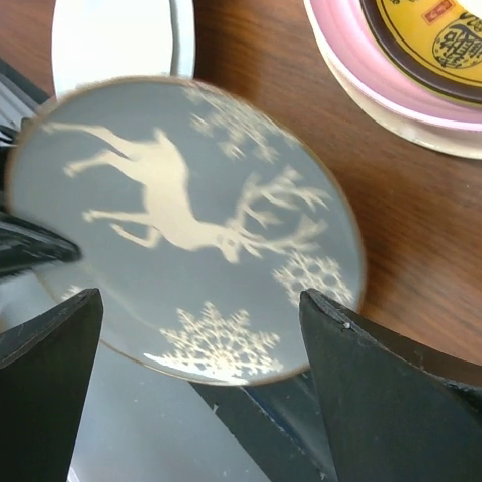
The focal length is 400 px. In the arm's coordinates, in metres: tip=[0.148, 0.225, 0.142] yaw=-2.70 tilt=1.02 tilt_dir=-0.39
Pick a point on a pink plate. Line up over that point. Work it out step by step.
Pink plate: pixel (337, 19)
Spot straight below the gripper: (317, 260)
Offset right in the image ≈ -0.007 m (measured parallel to the ground, though from here the point appears right of the landing spot)
Offset up in the image ≈ 0.119 m
Image right, in the arm's axes = (cos(yaw), sin(yaw)) = (cos(-2.70), sin(-2.70)) = (-0.904, -0.427)
Image up, in the arm's axes = (-sin(yaw), cos(yaw)) = (0.427, -0.904)
Move = offset right × image right + offset up × image up = -0.007 × (-0.904, -0.427) + 0.119 × (0.427, -0.904) = (0.057, -0.105) m
New position = tip + move = (0.148, 0.225) + (0.057, -0.105) = (0.205, 0.120) m
Length of the move = √(0.057² + (-0.105)²) = 0.119 m
Lined up before moving (within 0.02 m)? 0.119 ≥ 0.02, so no
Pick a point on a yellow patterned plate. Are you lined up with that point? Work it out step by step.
Yellow patterned plate: pixel (454, 45)
Spot straight below the gripper: (317, 260)
Offset right in the image ≈ 0.048 m
Offset up in the image ≈ 0.096 m
Image right, in the arm's axes = (cos(yaw), sin(yaw)) = (cos(-2.70), sin(-2.70)) = (-0.904, -0.427)
Image up, in the arm's axes = (-sin(yaw), cos(yaw)) = (0.427, -0.904)
Move = offset right × image right + offset up × image up = 0.048 × (-0.904, -0.427) + 0.096 × (0.427, -0.904) = (-0.002, -0.107) m
New position = tip + move = (0.148, 0.225) + (-0.002, -0.107) = (0.146, 0.118) m
Length of the move = √((-0.002)² + (-0.107)²) = 0.107 m
Lined up (within 0.02 m)? 0.107 ≥ 0.02, so no
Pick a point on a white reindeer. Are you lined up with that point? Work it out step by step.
White reindeer: pixel (152, 163)
Spot straight below the gripper: (317, 260)
Offset right in the image ≈ -0.068 m
Offset up in the image ≈ 0.049 m
Image right, in the arm's axes = (cos(yaw), sin(yaw)) = (cos(-2.70), sin(-2.70)) = (-0.904, -0.427)
Image up, in the arm's axes = (-sin(yaw), cos(yaw)) = (0.427, -0.904)
Move = offset right × image right + offset up × image up = -0.068 × (-0.904, -0.427) + 0.049 × (0.427, -0.904) = (0.082, -0.015) m
New position = tip + move = (0.148, 0.225) + (0.082, -0.015) = (0.230, 0.210) m
Length of the move = √(0.082² + (-0.015)²) = 0.083 m
Lined up (within 0.02 m)? 0.083 ≥ 0.02, so no
